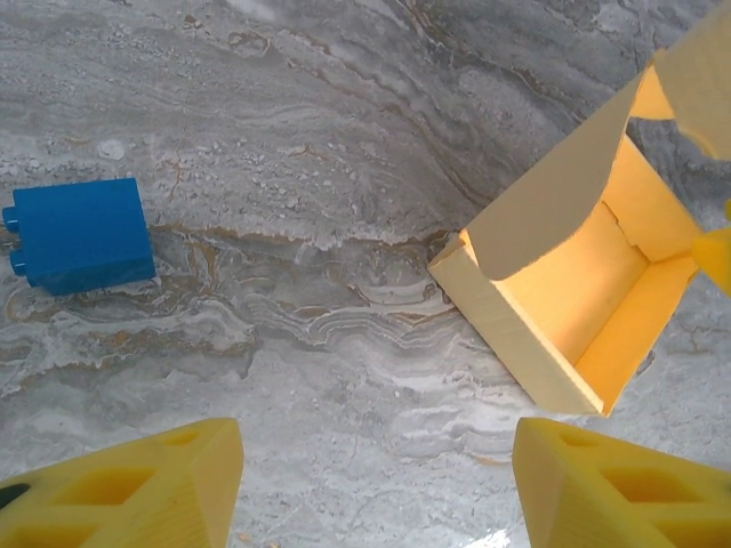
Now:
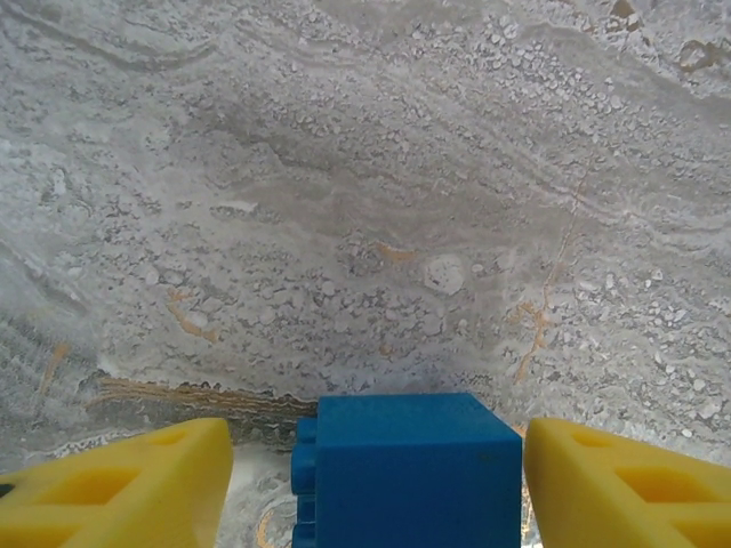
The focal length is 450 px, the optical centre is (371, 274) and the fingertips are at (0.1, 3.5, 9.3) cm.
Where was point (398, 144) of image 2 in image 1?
[67, 86]
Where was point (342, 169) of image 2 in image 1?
[32, 101]
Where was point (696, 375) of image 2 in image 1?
[279, 186]
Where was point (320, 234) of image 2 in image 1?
[23, 135]
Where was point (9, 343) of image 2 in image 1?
out of view
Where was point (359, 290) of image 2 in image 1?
[56, 162]
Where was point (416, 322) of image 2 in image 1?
[98, 176]
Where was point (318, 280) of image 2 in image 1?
[26, 159]
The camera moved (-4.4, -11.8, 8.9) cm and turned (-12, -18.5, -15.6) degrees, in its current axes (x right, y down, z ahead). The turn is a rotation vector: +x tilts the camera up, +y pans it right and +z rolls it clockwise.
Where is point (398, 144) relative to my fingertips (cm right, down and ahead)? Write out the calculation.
Same point in image 1: (67, 86)
Lens distortion: small
Without the rotation = (67, 86) rotated by (12, 18.5, 15.6) degrees = (291, -59)
Disparity in y = -59 - 144 = -203 px
Pixels from centre = -59 - 274 = -333 px
Depth = (focal length * move down - pixels from centre * move ahead) / disparity = (450 * (-11.8) - (-333) * 8.9) / (-203) = (-5310 - (-2963.7)) / (-203) = -2346.3 / (-203) = 11.6 cm
Right of the camera = (x - centre x) * depth / focal length = (398 - 371) * 11.6 / 450 = 0.7 cm
Down from the camera = (y - centre y) * depth / focal length = (144 - 274) * 11.6 / 450 = -3.4 cm
From the fingertips = (right, down, depth) - fingertips = (0.7, -3.4, 11.6) - (0.1, 3.5, 9.3) = (0.6, -6.9, 2.3) cm
Would the fingertips close on that exact spot? no
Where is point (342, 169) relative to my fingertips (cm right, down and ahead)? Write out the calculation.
Same point in image 1: (32, 101)
Lens distortion: small
Without the rotation = (32, 101) rotated by (12, 18.5, 15.6) degrees = (259, -46)
Disparity in y = -46 - 169 = -215 px
Pixels from centre = -46 - 274 = -320 px
Depth = (focal length * move down - pixels from centre * move ahead) / disparity = (450 * (-11.8) - (-320) * 8.9) / (-215) = (-5310 - (-2848)) / (-215) = -2462 / (-215) = 11.5 cm
Right of the camera = (x - centre x) * depth / focal length = (342 - 371) * 11.5 / 450 = -0.7 cm
Down from the camera = (y - centre y) * depth / focal length = (169 - 274) * 11.5 / 450 = -2.7 cm
From the fingertips = (right, down, depth) - fingertips = (-0.7, -2.7, 11.5) - (0.1, 3.5, 9.3) = (-0.8, -6.2, 2.2) cm
Would the fingertips close on that exact spot? no
